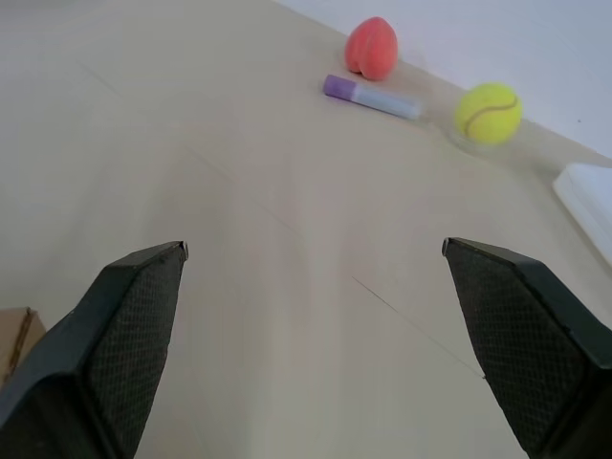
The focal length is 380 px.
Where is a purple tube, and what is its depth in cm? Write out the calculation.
Location: (373, 96)
Edges: (323, 83), (421, 112)
Apparent size = sqrt((421 - 323)**2 + (112 - 83)**2) = 102 px
Actual size ~ 11.6 cm
Depth = focal length * actual size / apparent size = 380 * 11.6 / 102 = 43.2 cm
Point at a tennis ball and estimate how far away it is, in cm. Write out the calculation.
Location: (488, 112)
Edges: (488, 82), (488, 144)
Apparent size = 144 - 82 = 62 px
Actual size ~ 6.5 cm
Depth = focal length * actual size / apparent size = 380 * 6.5 / 62 = 39.8 cm
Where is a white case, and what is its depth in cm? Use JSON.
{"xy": [588, 191], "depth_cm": 36.0}
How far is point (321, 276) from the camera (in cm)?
23.8
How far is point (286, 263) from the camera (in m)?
0.241
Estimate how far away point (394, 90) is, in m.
0.485
